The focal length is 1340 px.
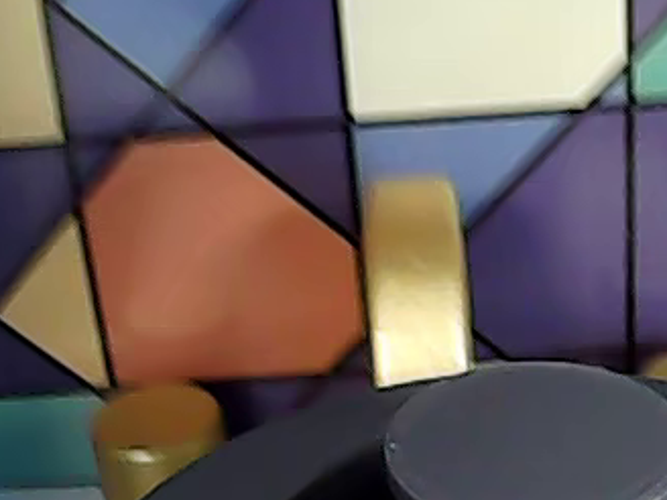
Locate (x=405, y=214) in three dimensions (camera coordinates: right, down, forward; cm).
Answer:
(1.2, -0.6, 22.9)

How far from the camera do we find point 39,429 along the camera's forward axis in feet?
1.026

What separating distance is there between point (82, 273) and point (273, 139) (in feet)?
0.175

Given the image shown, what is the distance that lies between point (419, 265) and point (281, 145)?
69 millimetres

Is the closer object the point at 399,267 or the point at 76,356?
the point at 399,267

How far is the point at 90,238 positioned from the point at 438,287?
10.2cm

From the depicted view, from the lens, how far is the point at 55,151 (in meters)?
0.286

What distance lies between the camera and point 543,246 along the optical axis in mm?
286

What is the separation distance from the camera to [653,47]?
0.267 m

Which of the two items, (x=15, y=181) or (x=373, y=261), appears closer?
(x=373, y=261)

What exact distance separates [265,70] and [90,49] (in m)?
0.036

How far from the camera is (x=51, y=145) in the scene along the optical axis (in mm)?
285

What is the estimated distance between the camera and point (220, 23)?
0.271m

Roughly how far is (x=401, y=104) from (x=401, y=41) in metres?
0.013

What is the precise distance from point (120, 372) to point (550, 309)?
0.319 feet

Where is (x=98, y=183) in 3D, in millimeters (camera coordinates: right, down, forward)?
(-50, -14, 288)

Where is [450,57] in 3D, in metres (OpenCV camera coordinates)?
(0.024, -0.039, 0.270)

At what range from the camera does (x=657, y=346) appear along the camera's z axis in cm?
29.4

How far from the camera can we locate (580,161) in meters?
0.277

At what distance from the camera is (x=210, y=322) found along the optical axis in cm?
29.9

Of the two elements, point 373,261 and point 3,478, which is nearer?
point 373,261
